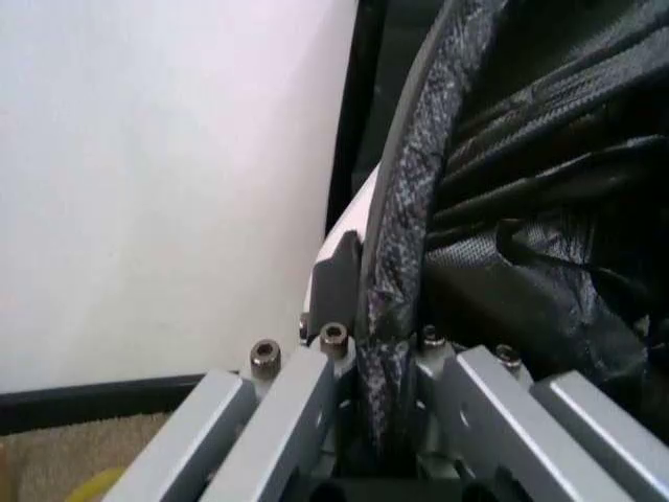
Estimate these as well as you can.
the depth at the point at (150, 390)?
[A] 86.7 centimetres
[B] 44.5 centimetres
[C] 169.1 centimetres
B
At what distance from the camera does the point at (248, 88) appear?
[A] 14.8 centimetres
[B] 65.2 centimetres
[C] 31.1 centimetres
C
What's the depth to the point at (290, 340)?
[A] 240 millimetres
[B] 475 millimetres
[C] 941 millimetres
B
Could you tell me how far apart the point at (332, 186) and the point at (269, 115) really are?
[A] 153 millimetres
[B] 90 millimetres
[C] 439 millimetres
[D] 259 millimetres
B
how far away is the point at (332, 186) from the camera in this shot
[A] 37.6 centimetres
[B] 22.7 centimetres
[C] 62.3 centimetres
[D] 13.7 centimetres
A
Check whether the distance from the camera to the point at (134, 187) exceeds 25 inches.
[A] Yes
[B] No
B
